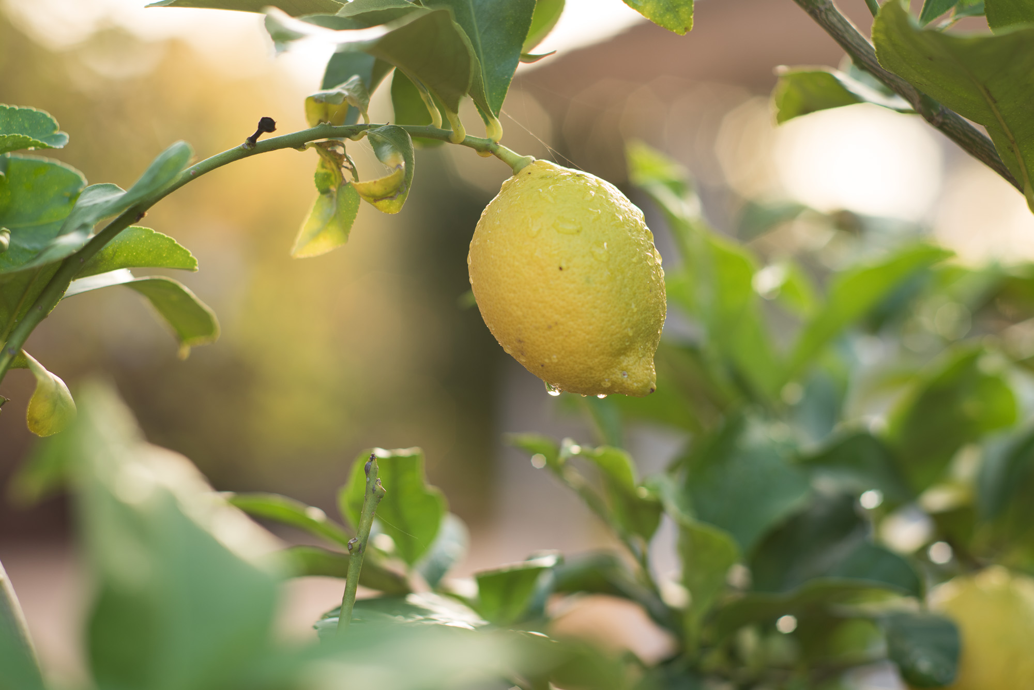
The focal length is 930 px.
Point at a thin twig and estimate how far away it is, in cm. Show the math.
Pixel: (360, 541)
Edge pixels: (339, 632), (376, 457)
Apparent size = sqrt((376 - 339)^2 + (632 - 457)^2) = 179 px
Actual size ≈ 5.8 cm
Distance from the camera = focal length * actual size / apparent size = 930 * 5.8 / 179 = 30.1 cm
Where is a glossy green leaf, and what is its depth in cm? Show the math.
Pixel: (404, 48)
Edge pixels: (265, 17), (472, 65)
Apparent size = sqrt((472 - 265)^2 + (65 - 17)^2) = 212 px
Actual size ≈ 6.5 cm
Distance from the camera = focal length * actual size / apparent size = 930 * 6.5 / 212 = 28.5 cm
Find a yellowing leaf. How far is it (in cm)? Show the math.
Pixel: (48, 402)
Edge pixels: (28, 353), (54, 433)
Apparent size = sqrt((54 - 28)^2 + (433 - 353)^2) = 84 px
Actual size ≈ 2.9 cm
Distance from the camera = focal length * actual size / apparent size = 930 * 2.9 / 84 = 32.1 cm
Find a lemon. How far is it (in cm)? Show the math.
Pixel: (569, 280)
Edge pixels: (518, 172), (625, 394)
Apparent size = sqrt((625 - 518)^2 + (394 - 172)^2) = 246 px
Actual size ≈ 8.7 cm
Distance from the camera = focal length * actual size / apparent size = 930 * 8.7 / 246 = 32.9 cm
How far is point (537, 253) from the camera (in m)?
0.323
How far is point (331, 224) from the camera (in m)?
0.344
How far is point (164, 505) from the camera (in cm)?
19.4
